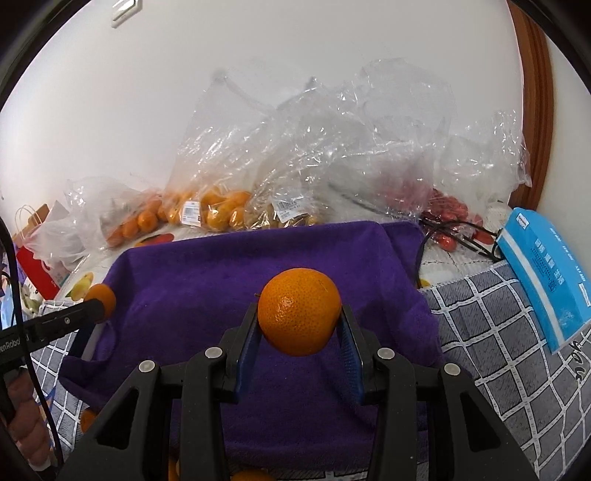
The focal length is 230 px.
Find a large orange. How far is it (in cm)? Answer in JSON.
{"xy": [300, 301], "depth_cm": 9.2}
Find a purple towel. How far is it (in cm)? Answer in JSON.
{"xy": [179, 294], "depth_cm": 22.2}
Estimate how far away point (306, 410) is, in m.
0.127
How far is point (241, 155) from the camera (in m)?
0.301
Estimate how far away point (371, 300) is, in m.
0.188
